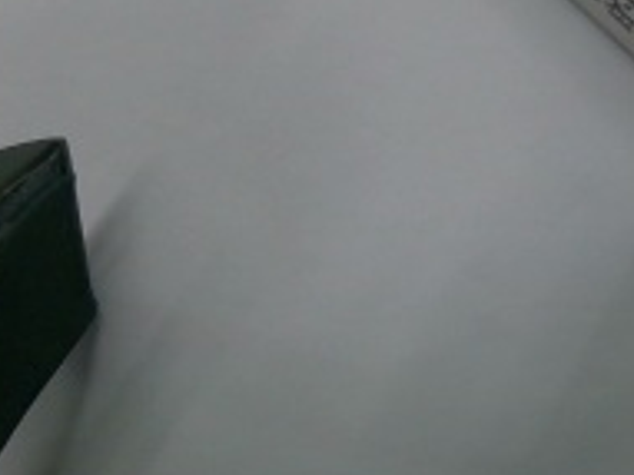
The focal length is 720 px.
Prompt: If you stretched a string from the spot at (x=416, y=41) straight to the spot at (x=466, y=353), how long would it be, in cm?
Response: About 5.0 centimetres apart.

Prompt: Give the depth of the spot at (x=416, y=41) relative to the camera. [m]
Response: Its depth is about 0.113 metres.

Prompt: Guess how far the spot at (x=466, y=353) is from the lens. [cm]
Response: Its depth is about 9.9 centimetres.

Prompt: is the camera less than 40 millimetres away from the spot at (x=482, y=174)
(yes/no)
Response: no

